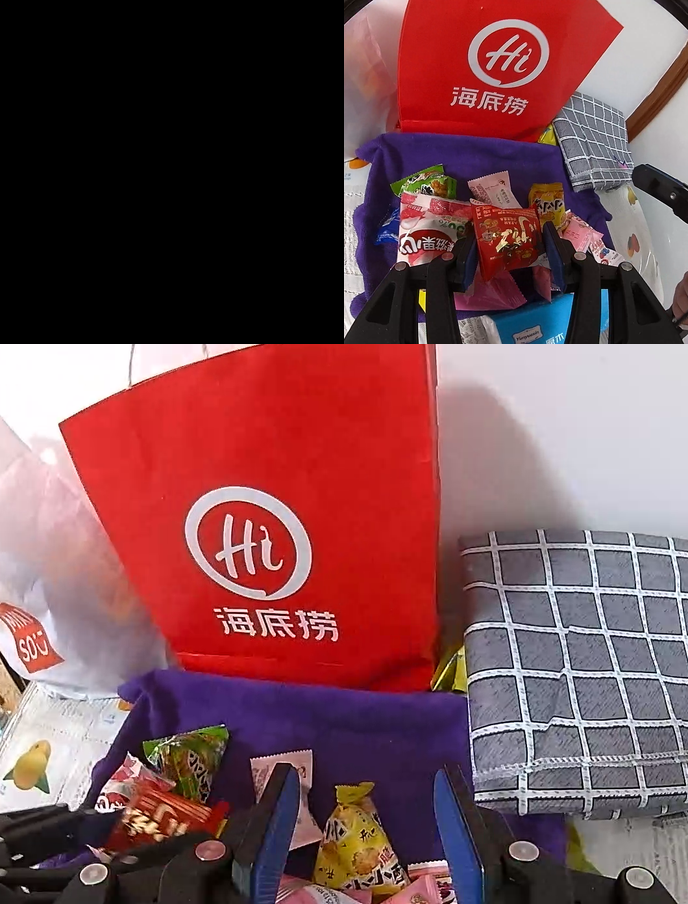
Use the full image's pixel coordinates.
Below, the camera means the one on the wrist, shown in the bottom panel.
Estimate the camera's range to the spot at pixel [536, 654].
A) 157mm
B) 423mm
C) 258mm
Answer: C
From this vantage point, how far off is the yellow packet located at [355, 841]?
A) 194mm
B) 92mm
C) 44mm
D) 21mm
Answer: A
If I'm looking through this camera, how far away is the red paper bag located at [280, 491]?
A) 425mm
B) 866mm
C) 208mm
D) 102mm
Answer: C
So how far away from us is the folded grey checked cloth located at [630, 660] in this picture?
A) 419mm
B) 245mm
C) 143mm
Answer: B
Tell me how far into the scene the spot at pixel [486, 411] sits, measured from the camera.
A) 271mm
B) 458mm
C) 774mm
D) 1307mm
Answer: A
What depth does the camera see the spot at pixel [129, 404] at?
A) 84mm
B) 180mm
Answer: B
